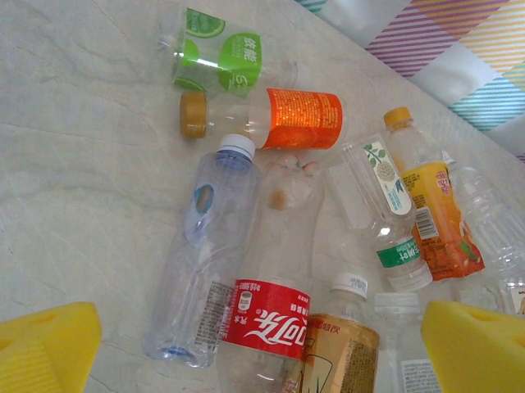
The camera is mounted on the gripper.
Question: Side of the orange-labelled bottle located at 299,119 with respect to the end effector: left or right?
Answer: right

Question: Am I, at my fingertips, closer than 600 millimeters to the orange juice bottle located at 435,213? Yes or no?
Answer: yes

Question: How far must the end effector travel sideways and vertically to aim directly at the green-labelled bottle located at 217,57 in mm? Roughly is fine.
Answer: 36 millimeters left / 59 millimeters up

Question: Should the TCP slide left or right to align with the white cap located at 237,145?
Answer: left

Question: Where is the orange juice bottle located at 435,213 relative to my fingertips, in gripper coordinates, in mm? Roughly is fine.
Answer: 190 millimeters right / 93 millimeters down / 232 millimeters forward

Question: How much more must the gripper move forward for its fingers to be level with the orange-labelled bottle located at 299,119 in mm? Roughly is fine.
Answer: roughly 226 millimeters

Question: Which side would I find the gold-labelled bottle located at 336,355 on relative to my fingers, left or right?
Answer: right

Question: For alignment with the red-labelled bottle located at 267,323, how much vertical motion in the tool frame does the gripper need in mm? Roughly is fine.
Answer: 102 millimeters down

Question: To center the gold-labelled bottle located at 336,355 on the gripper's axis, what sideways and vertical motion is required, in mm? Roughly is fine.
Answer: 57 millimeters right / 135 millimeters down

